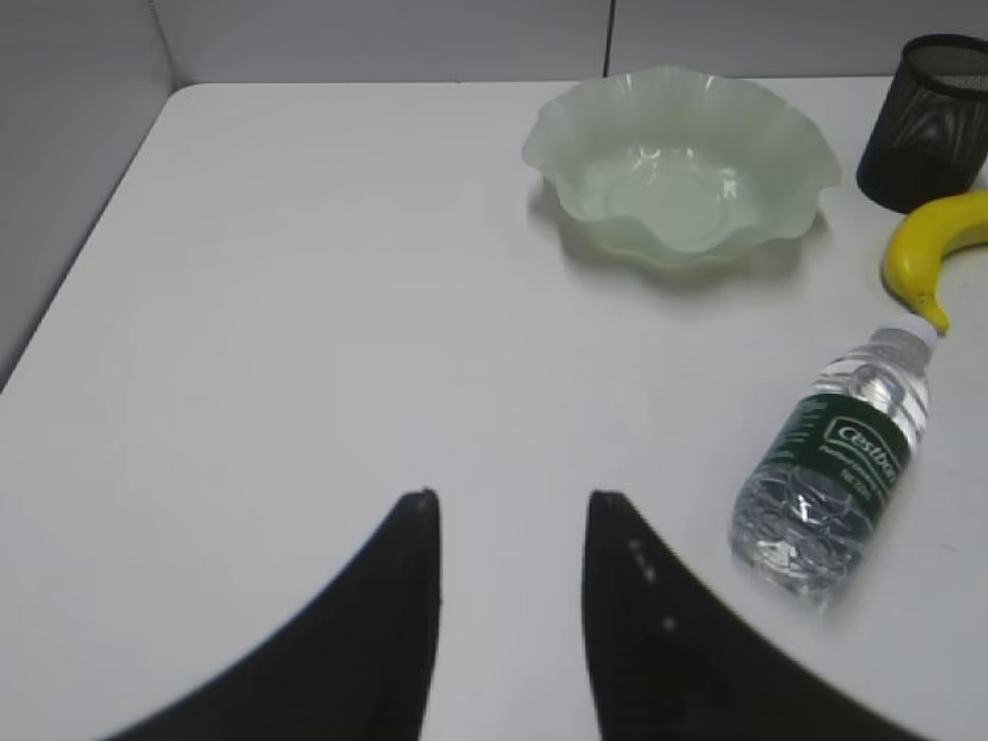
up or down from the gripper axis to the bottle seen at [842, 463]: down
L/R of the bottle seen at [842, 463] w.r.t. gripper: right
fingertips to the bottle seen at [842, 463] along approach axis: 0.207 meters
